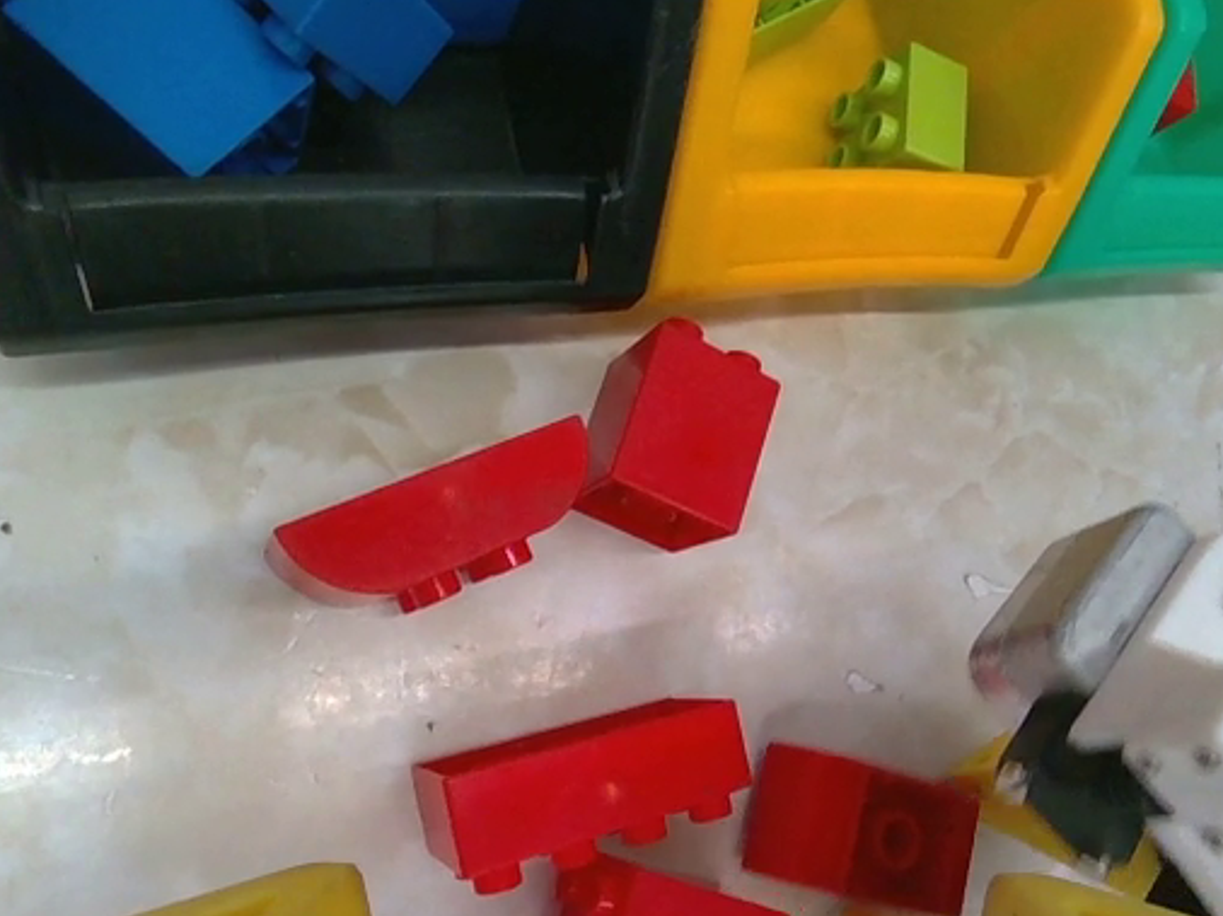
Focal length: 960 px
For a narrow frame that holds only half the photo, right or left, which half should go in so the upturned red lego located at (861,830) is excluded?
Left
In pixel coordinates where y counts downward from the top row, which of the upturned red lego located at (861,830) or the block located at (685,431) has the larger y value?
The upturned red lego
